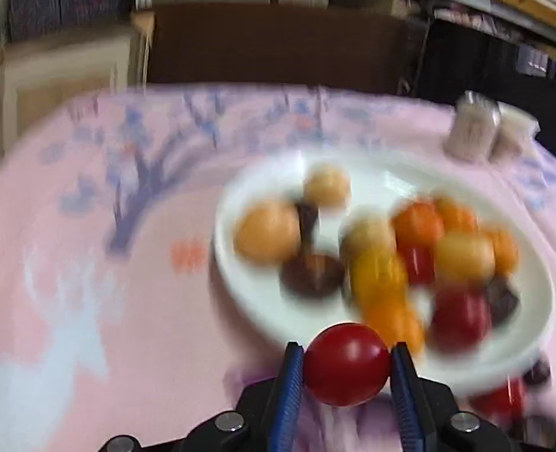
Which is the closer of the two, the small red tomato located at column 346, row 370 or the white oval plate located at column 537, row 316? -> The small red tomato.
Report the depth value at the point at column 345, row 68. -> 1.096 m.
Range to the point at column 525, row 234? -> 0.262 m.
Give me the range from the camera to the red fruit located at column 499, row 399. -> 0.159 m.
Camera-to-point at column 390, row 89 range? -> 1.132 m.
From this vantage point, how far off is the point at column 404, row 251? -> 0.240 m.
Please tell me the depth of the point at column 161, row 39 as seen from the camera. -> 1.006 m.
